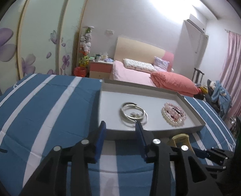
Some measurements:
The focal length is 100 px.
> Depth reading at the watch at [180, 138]?
[a] 3 inches
[b] 13 inches
[c] 7 inches
[c] 7 inches
> depth from camera for point [62, 84]
[a] 22 inches
[b] 40 inches
[c] 74 inches
[d] 12 inches
[d] 12 inches
> camera to point [113, 110] longer than camera to point [122, 25]?
[a] No
[b] Yes
[a] No
